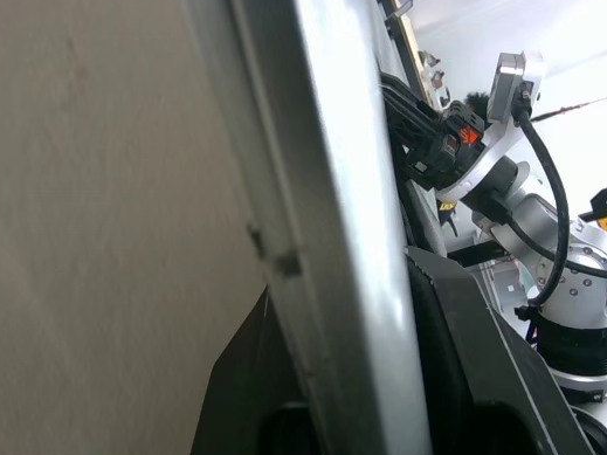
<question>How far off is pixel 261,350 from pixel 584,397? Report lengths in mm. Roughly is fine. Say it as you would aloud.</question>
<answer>three hundred eighty-four millimetres</answer>
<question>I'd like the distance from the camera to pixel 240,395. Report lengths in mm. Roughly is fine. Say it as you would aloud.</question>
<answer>sixty-three millimetres</answer>
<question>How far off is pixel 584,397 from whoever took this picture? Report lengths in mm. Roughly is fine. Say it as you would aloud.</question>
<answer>three hundred fifty-three millimetres</answer>
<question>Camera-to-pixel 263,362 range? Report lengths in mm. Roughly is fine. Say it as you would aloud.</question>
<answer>sixty-five millimetres</answer>
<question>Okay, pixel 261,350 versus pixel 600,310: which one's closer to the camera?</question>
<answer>pixel 261,350</answer>
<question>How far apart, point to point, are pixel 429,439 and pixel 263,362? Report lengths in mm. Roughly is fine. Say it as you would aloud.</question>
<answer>twenty-five millimetres</answer>
